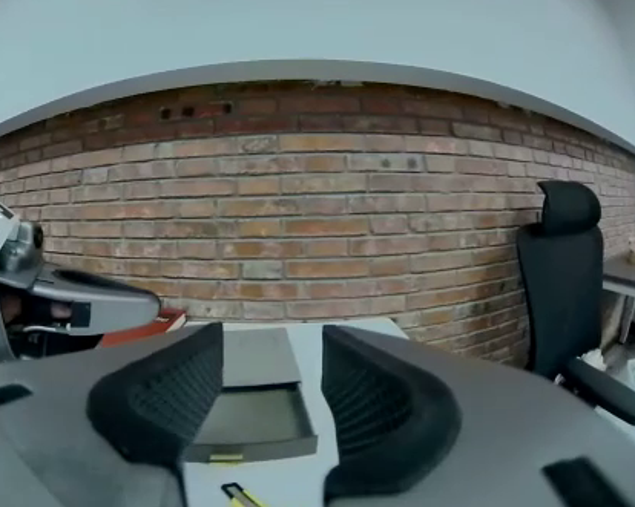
Does the gap between the lens and the grey box near <259, 379> exceed 700 millimeters? Return a boolean.
False
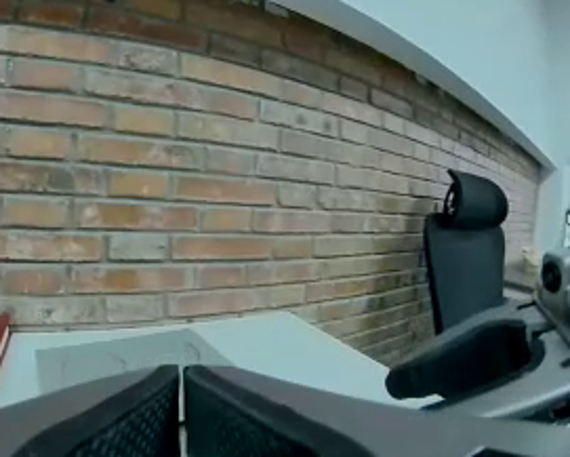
Does the gap between the lens and the spot at <179, 64> exceed 690 millimeters? Return a boolean.
False
